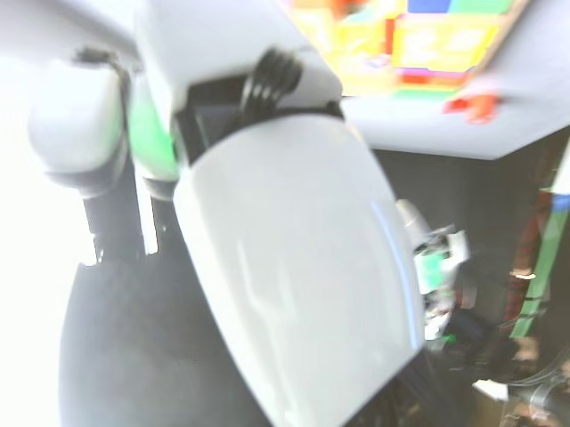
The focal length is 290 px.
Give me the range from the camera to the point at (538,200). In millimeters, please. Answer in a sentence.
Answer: The point at (538,200) sits about 841 millimetres away.
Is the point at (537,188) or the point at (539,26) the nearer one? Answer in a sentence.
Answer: That's the point at (539,26).
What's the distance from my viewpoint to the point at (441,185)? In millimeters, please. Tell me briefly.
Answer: 861 millimetres, roughly.
